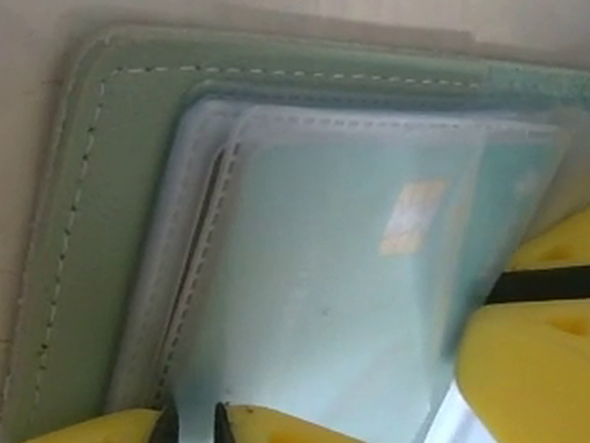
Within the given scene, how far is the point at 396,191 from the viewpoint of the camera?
0.328 feet

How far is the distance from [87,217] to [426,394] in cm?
7.5

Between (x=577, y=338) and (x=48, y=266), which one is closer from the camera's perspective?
(x=48, y=266)

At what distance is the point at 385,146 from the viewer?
0.095 metres

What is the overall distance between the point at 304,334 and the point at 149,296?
2.6 cm

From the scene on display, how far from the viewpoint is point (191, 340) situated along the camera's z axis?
0.299ft

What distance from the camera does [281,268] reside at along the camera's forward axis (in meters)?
0.094

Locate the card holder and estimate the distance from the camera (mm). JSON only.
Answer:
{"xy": [91, 217], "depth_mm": 76}

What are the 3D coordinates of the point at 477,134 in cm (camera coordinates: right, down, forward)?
(2.5, -1.2, 10.6)

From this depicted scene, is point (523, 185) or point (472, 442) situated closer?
point (523, 185)

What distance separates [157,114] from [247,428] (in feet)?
0.117

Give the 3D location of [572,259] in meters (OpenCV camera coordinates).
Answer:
(0.043, 0.006, 0.124)

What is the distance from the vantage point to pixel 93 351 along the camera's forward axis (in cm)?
8.6

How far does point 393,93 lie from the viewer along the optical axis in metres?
0.095

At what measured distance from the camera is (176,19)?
0.234ft

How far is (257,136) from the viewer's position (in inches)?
3.22

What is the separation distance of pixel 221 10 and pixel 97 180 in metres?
0.021

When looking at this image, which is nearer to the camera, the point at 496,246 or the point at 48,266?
the point at 48,266
